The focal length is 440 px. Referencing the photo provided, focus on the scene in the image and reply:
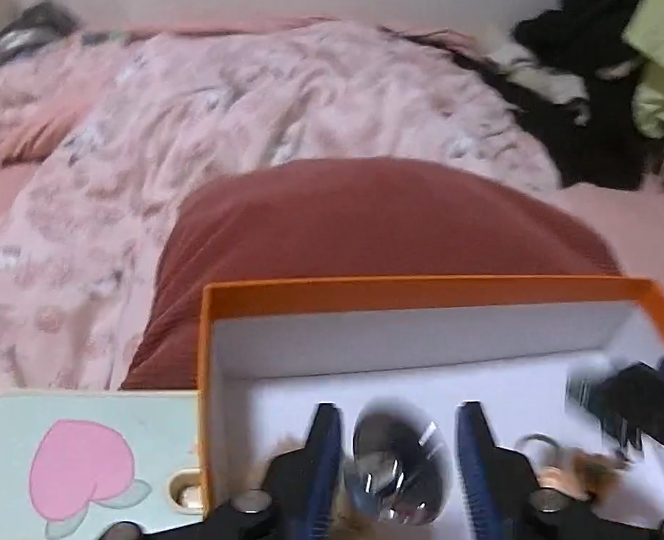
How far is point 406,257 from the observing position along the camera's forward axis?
0.223 m

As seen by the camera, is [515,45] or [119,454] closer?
[119,454]

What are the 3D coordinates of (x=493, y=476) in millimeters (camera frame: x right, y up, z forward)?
(32, -42, 81)

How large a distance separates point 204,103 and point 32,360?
373 millimetres

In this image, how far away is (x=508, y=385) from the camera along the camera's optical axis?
0.668 feet

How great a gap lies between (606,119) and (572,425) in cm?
97.3

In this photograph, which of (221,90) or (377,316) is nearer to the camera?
(377,316)

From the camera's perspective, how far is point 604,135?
0.877m

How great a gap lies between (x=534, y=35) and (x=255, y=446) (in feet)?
4.062

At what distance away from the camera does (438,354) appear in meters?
0.204

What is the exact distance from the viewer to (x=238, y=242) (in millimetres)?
224

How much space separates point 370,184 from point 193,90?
41.0cm

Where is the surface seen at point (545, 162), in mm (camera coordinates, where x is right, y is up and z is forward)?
(384, 203, 744)

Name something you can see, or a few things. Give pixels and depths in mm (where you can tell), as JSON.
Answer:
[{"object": "orange box", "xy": [328, 293], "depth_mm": 172}, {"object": "pale green board", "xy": [11, 462]}]

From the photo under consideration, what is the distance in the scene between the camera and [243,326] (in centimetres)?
17.4

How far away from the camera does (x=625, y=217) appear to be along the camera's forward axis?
69.8cm

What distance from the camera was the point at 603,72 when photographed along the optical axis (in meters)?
0.921

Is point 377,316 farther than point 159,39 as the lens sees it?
No
